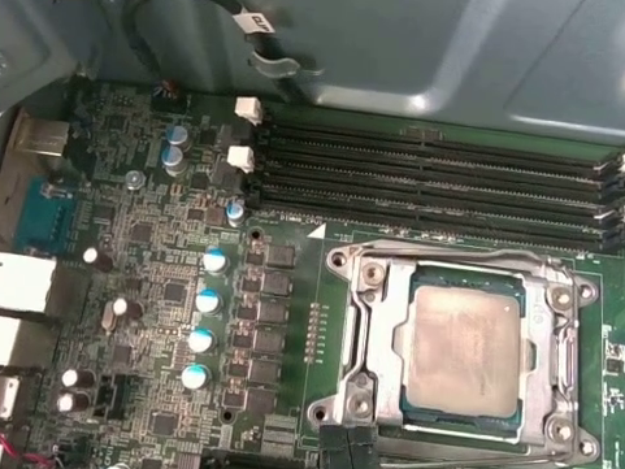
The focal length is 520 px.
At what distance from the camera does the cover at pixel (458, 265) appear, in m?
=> 0.19 m.
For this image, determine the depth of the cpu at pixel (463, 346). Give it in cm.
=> 18 cm.
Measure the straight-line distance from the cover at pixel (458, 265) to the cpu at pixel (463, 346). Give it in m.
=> 0.03 m.
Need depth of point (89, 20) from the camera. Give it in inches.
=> 6 in.
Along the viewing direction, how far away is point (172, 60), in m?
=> 0.20 m.
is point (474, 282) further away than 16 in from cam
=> No.
